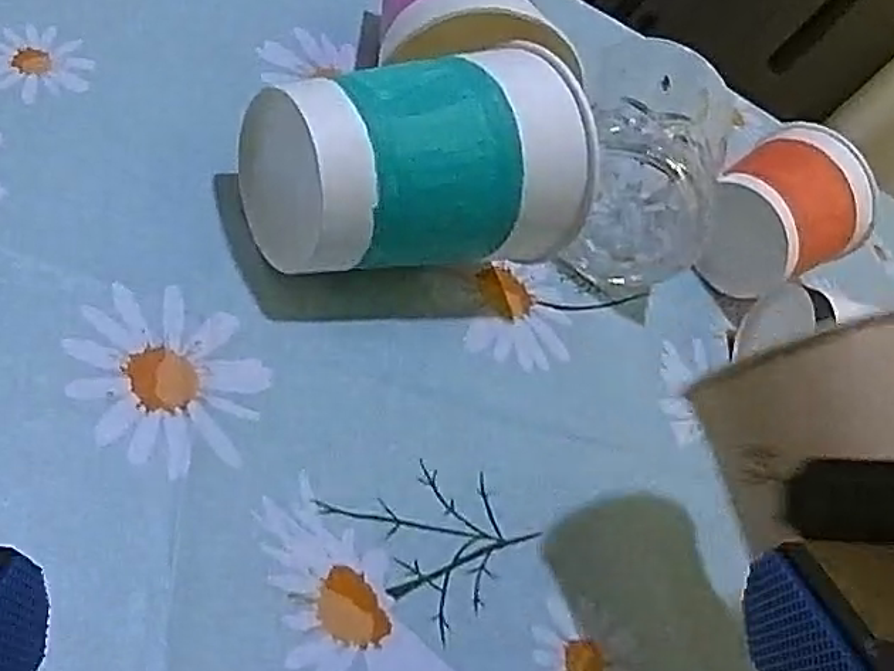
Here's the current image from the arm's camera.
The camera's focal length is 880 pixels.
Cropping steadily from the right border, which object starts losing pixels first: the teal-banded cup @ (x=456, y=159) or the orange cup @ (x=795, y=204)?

The orange cup.

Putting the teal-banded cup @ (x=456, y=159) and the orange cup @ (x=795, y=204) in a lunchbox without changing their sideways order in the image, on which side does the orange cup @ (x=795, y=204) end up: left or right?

Right.

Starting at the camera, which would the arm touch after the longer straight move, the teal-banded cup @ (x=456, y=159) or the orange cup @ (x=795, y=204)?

The orange cup.

